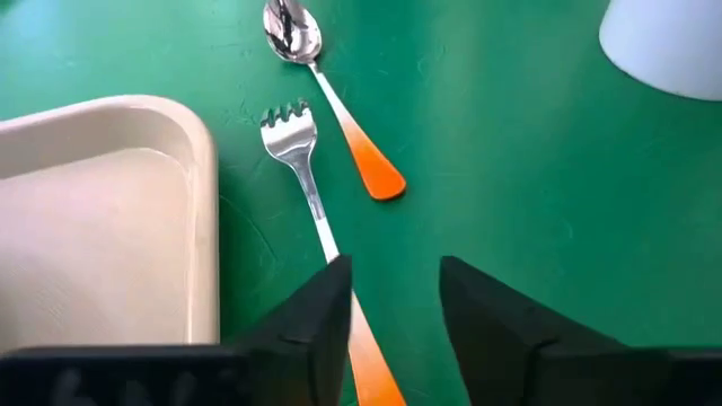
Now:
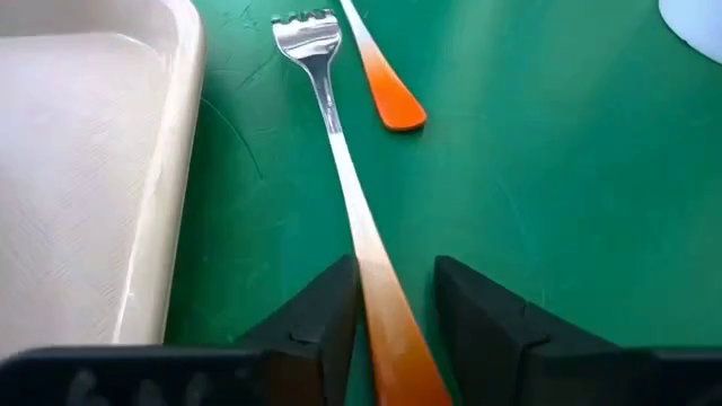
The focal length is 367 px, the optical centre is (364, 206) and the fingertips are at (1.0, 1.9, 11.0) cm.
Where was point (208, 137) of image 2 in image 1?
[227, 230]
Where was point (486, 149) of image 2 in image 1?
[462, 204]
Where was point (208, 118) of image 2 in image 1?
[225, 213]
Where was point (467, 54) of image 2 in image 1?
[439, 116]
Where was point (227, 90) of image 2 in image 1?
[238, 183]
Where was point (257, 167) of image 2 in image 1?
[271, 249]
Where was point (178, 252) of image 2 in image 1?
[221, 321]
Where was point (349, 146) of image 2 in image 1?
[333, 228]
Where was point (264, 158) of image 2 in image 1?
[274, 240]
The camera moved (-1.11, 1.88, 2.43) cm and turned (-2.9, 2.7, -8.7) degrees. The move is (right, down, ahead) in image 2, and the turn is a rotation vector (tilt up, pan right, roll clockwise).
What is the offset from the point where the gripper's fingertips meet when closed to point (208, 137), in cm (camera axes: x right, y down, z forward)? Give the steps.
In image 1: (227, 230)
Lens distortion: small
Without the rotation = (227, 230) rotated by (2.9, -2.7, 8.7) degrees = (206, 189)
Shift in y = 189 - 137 = 52 px
Pixels from centre = 189 - 206 = -17 px
Depth = (focal length * move down - pixels from centre * move ahead) / shift = (367 * 1.88 - (-17) * 2.43) / 52 = (689.96 - (-41.31)) / 52 = 731.27 / 52 = 14.1 cm
Right of the camera = (x - centre x) * depth / focal length = (208 - 364) * 14.1 / 367 = -6.0 cm
Down from the camera = (y - centre y) * depth / focal length = (137 - 206) * 14.1 / 367 = -2.7 cm
Offset = (right, down, depth) - fingertips = (-6.0, -2.7, 14.1) - (1.0, 1.9, 11.0) = (-7.0, -4.6, 3.1) cm
Between the fingers? no
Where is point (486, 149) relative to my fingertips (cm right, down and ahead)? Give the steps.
In image 1: (462, 204)
Lens distortion: small
Without the rotation = (462, 204) rotated by (2.9, -2.7, 8.7) degrees = (444, 199)
Shift in y = 199 - 149 = 50 px
Pixels from centre = 199 - 206 = -7 px
Depth = (focal length * move down - pixels from centre * move ahead) / shift = (367 * 1.88 - (-7) * 2.43) / 50 = (689.96 - (-17.01)) / 50 = 706.97 / 50 = 14.1 cm
Right of the camera = (x - centre x) * depth / focal length = (486 - 364) * 14.1 / 367 = 4.7 cm
Down from the camera = (y - centre y) * depth / focal length = (149 - 206) * 14.1 / 367 = -2.2 cm
Offset = (right, down, depth) - fingertips = (4.7, -2.2, 14.1) - (1.0, 1.9, 11.0) = (3.7, -4.1, 3.1) cm
Between the fingers? no
